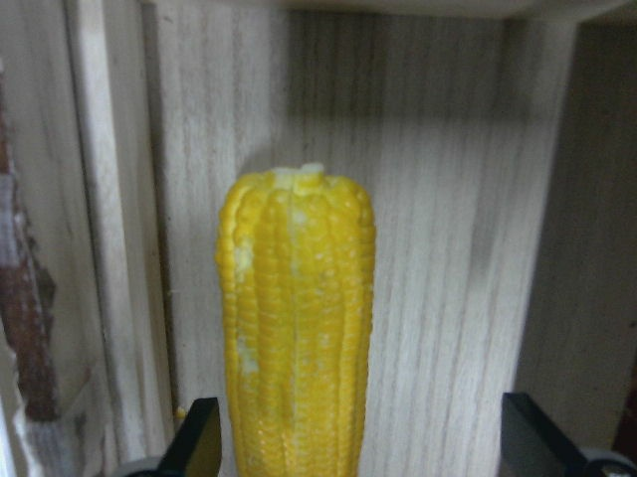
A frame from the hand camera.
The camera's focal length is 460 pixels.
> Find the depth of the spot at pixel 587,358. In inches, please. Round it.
8 inches or so.
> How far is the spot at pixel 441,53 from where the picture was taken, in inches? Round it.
Roughly 6 inches.
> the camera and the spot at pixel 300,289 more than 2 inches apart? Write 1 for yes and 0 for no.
1
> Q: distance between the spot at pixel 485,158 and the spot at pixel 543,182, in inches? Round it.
Around 1 inch, point to point.
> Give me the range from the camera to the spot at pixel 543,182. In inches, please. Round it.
Around 7 inches.
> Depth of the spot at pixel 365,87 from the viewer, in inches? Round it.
Depth: 6 inches.
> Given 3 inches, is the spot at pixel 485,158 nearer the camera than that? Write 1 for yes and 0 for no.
0
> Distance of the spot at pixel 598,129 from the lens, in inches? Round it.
I'd estimate 7 inches.
